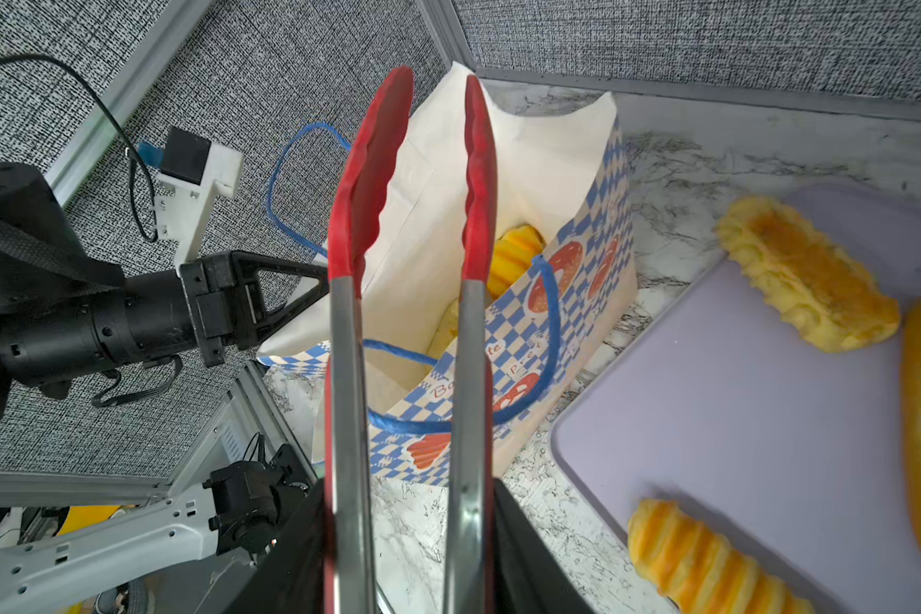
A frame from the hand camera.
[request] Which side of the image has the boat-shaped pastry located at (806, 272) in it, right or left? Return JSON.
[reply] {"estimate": "right"}
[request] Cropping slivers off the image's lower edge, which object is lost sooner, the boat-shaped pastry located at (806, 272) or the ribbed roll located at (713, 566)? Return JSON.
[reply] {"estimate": "the ribbed roll"}
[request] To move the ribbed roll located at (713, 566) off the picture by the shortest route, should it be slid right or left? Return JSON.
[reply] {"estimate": "right"}
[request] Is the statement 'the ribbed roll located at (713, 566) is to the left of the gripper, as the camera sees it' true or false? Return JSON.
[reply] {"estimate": "false"}
